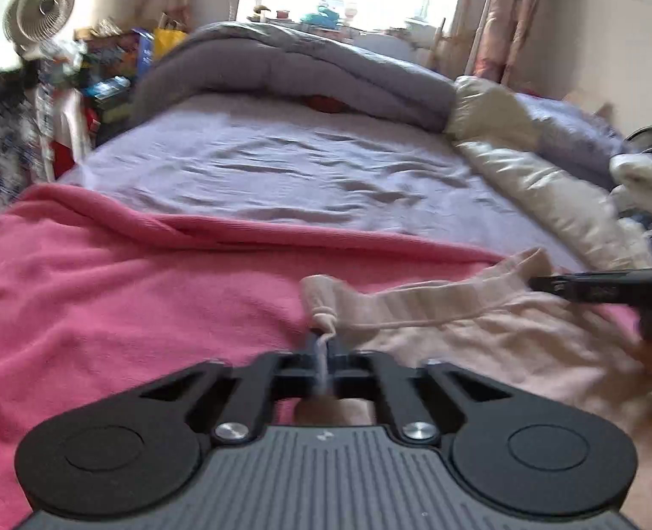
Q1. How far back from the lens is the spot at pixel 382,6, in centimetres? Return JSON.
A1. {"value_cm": 199.7}

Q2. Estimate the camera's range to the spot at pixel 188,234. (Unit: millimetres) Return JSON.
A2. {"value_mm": 188}

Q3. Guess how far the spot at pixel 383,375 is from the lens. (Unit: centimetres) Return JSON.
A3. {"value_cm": 8.6}

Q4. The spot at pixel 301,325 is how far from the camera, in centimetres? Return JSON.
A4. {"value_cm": 15.2}

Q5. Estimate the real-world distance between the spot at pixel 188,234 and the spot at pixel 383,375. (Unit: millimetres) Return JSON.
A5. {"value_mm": 154}

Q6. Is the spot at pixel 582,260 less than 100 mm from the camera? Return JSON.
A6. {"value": false}

